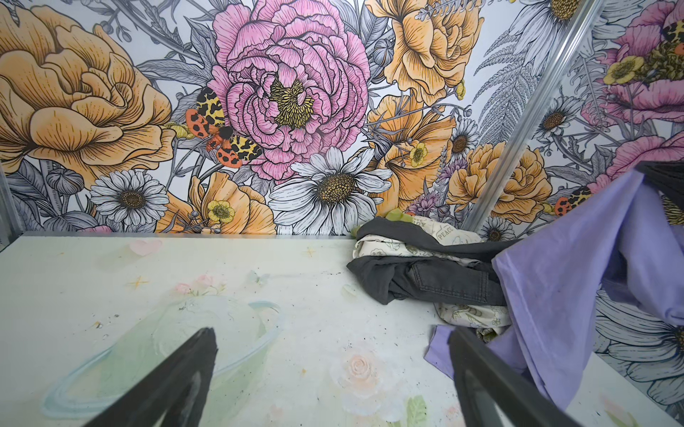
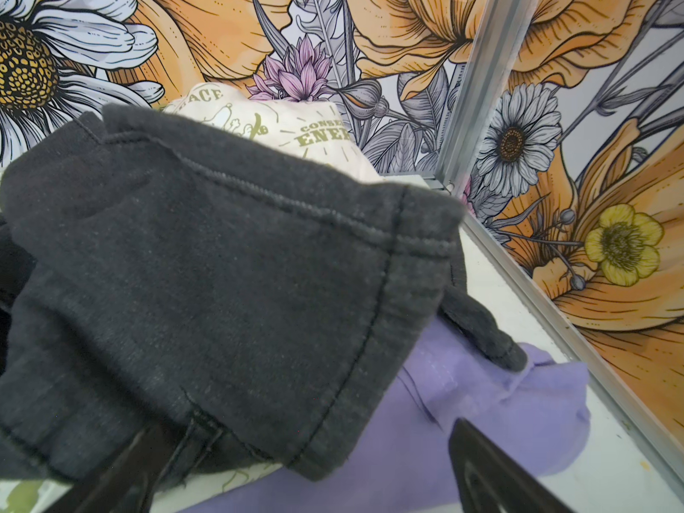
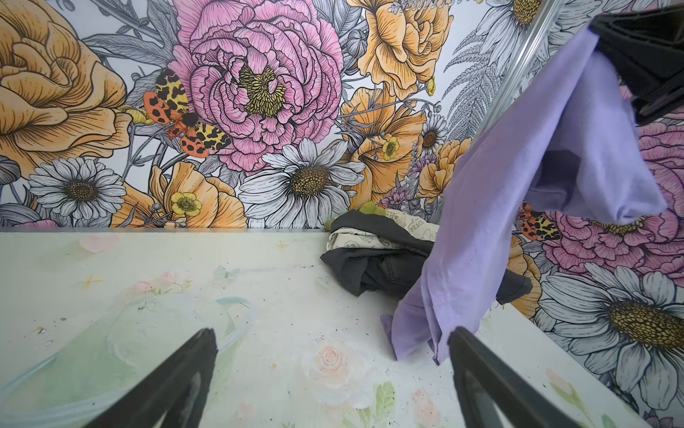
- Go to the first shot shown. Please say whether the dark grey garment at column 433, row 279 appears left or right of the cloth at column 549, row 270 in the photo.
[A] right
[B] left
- B
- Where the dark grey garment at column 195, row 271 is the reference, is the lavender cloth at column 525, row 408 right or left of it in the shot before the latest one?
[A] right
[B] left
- A
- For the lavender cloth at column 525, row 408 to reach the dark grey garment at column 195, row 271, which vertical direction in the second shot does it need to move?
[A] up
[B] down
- A
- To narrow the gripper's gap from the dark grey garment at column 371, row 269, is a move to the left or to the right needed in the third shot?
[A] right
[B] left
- A
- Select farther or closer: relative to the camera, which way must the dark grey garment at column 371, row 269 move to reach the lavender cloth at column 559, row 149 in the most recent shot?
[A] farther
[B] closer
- B
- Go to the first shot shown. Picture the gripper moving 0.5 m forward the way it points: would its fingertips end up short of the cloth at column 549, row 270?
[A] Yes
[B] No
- B
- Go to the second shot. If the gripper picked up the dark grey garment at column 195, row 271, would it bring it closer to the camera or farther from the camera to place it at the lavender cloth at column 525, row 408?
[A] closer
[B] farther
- B
